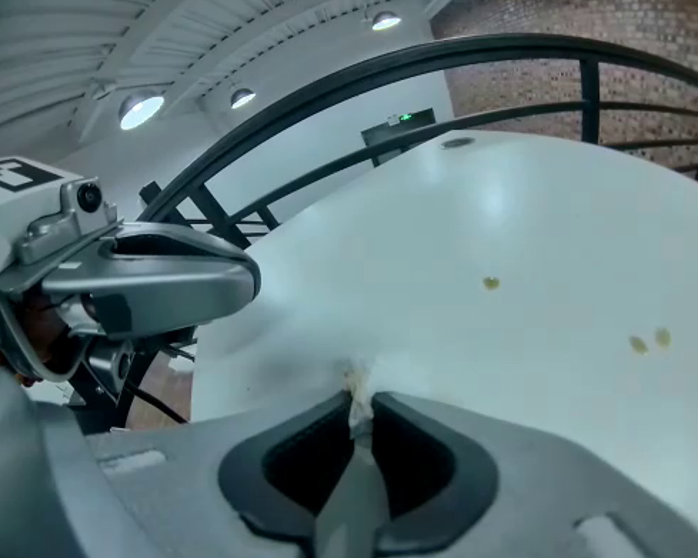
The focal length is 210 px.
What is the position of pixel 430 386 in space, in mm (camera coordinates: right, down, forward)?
(41, 55, 99)

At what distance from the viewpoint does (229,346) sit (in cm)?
19.7

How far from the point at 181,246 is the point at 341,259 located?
13.9 cm

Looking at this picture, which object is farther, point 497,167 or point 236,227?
point 236,227

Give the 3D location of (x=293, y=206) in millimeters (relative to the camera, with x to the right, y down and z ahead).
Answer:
(-1240, -1608, 4644)

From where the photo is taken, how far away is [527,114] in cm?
44.4

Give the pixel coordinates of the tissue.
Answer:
[360,371]

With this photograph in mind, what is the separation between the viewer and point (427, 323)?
12.6 cm

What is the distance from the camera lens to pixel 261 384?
0.480 feet

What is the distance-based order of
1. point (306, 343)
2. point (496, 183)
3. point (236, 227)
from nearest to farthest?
point (306, 343), point (496, 183), point (236, 227)

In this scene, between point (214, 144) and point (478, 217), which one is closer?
point (478, 217)

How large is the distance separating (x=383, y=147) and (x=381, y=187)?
35.3 cm

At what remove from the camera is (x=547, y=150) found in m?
0.209

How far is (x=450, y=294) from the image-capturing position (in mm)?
133

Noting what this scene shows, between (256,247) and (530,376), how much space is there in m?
0.379

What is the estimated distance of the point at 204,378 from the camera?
0.179 metres

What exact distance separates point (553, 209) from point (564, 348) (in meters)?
0.136

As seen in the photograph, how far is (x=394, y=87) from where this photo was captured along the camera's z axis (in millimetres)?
3922
